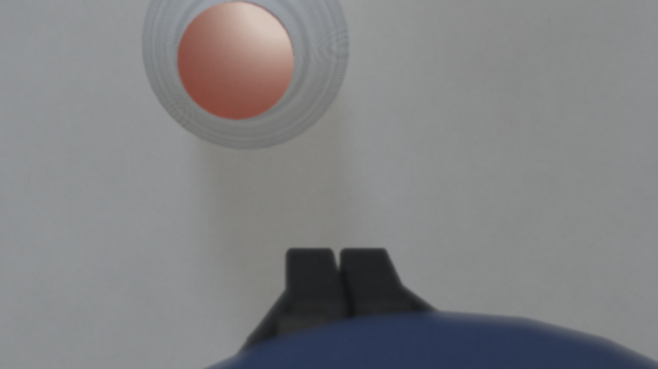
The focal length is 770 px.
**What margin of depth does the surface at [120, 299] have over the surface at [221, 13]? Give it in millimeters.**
about 165 millimetres

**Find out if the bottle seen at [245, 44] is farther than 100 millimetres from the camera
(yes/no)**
yes

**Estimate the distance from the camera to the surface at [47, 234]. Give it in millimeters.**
about 350 millimetres

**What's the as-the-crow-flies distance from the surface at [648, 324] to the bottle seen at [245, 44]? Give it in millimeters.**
about 267 millimetres

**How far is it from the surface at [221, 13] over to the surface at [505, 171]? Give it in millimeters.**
about 193 millimetres

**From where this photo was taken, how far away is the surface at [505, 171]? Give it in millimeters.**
about 351 millimetres

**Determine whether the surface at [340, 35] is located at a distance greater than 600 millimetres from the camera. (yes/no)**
no

